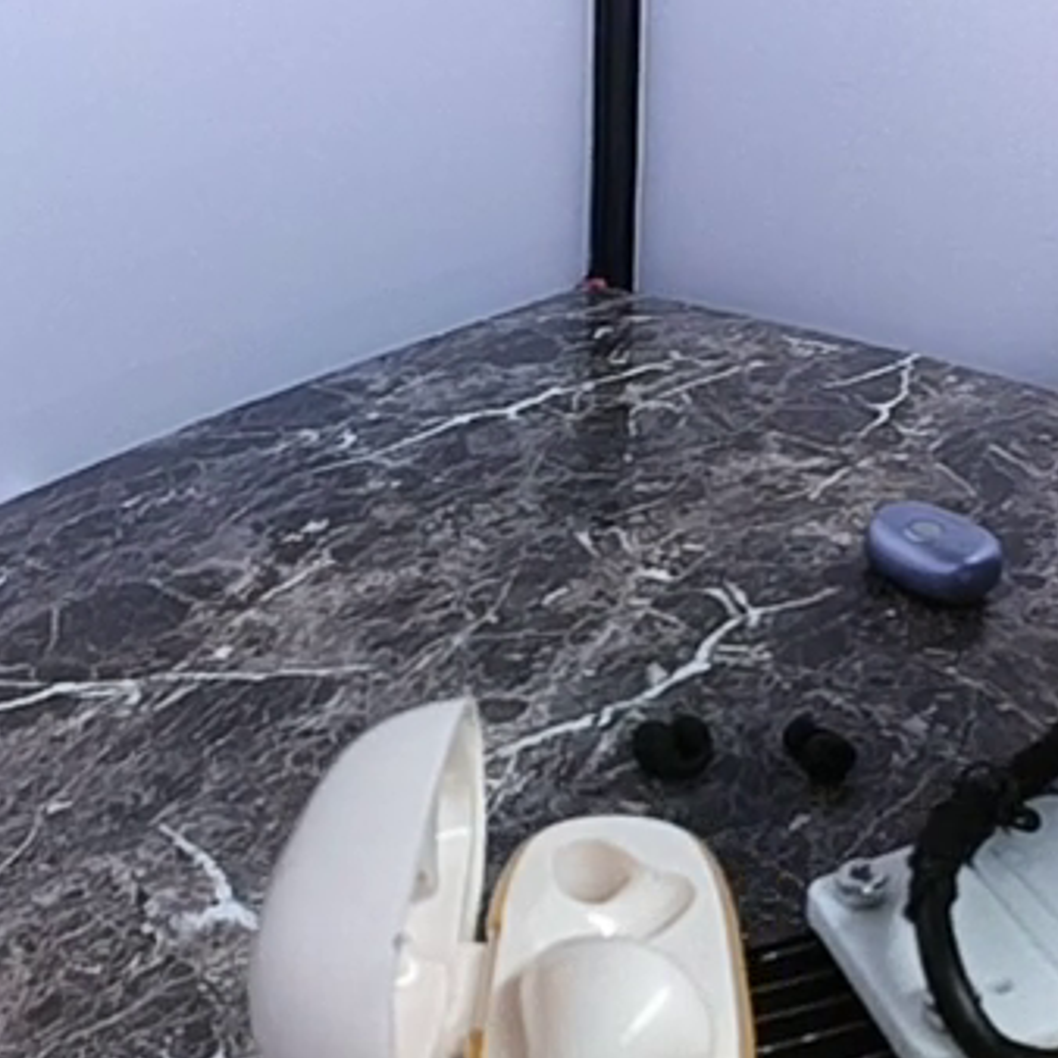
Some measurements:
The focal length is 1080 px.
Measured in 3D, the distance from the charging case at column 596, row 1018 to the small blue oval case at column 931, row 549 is 15.4 inches.
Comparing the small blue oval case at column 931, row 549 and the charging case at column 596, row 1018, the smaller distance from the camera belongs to the charging case.
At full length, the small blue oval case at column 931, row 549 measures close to 2.4 inches.
